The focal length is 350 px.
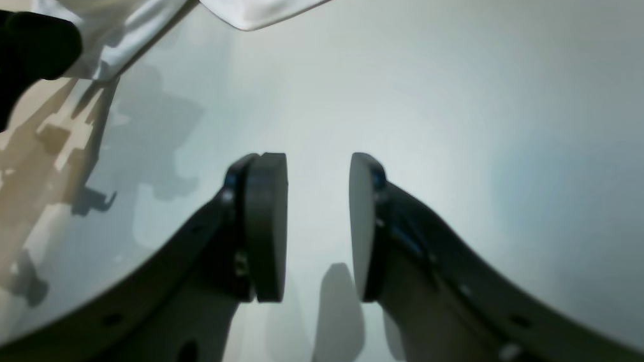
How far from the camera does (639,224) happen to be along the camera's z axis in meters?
0.158

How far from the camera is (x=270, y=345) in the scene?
0.611 feet

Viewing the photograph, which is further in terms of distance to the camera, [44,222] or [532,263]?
[44,222]

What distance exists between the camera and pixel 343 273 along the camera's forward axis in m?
0.188

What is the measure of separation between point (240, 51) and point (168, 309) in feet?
0.763

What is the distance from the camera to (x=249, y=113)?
0.785ft

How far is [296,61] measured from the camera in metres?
0.243

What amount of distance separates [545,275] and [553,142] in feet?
0.230

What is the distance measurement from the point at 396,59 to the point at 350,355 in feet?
0.575

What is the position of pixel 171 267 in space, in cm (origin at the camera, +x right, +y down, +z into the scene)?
(-2.9, 1.7, 6.9)

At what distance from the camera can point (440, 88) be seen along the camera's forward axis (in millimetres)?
208

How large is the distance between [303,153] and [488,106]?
111 millimetres

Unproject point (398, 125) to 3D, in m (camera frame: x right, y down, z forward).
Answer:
(0.046, -0.033, 0.207)

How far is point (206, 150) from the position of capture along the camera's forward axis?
0.784ft

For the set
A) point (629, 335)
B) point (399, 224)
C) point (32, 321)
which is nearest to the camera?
point (399, 224)

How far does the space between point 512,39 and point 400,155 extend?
9.7cm

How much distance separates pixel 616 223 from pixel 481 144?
0.240 ft

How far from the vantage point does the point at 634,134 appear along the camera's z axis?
171mm

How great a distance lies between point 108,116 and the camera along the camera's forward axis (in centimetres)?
27.4

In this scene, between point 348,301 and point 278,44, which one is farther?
point 278,44

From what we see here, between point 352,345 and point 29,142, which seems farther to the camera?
point 29,142

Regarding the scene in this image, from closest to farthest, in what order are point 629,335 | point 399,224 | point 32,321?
point 399,224 < point 629,335 < point 32,321

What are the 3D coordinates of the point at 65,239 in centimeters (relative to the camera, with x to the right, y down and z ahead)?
(-17.9, 4.1, 24.7)
